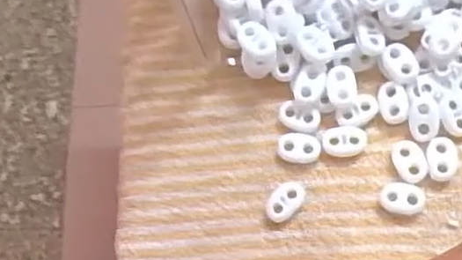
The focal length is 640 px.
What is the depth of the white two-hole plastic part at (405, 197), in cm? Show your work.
Edge pixels: (378, 199), (426, 199)
True size ≈ 2.4 cm
Size in the image = 426 − 378 = 48 px
Distance = focal length × true size / size in the image = 640 × 2.4 / 48 = 32.0 cm
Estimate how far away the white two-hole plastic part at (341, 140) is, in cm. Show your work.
Edge pixels: (320, 141), (367, 141)
True size ≈ 2.4 cm
Size in the image = 367 − 320 = 47 px
Distance = focal length × true size / size in the image = 640 × 2.4 / 47 = 32.7 cm
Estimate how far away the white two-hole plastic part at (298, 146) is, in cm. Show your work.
Edge pixels: (276, 148), (321, 148)
True size ≈ 2.3 cm
Size in the image = 321 − 276 = 45 px
Distance = focal length × true size / size in the image = 640 × 2.3 / 45 = 32.7 cm
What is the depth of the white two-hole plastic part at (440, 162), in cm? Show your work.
Edge pixels: (442, 136), (442, 182)
True size ≈ 2.3 cm
Size in the image = 182 − 136 = 46 px
Distance = focal length × true size / size in the image = 640 × 2.3 / 46 = 32.0 cm
